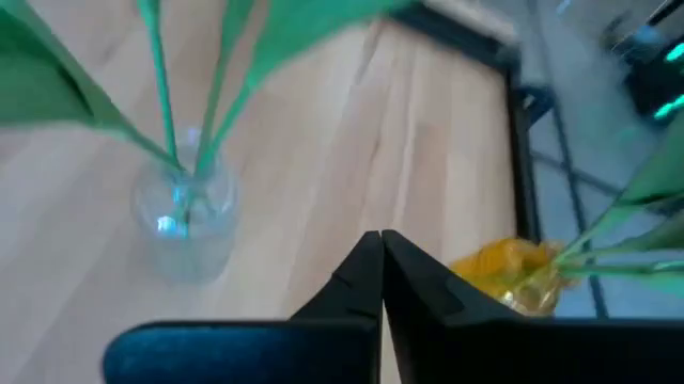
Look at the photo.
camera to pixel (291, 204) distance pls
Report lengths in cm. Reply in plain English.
Roughly 32.6 cm.

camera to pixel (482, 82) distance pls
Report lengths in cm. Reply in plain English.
Roughly 54.2 cm.

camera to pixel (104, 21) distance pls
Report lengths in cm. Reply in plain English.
Roughly 35.6 cm.

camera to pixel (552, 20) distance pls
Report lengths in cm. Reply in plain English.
Roughly 293.9 cm.

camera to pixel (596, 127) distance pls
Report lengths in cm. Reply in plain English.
Roughly 233.1 cm.

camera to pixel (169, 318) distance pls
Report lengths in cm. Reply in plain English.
Roughly 24.9 cm.

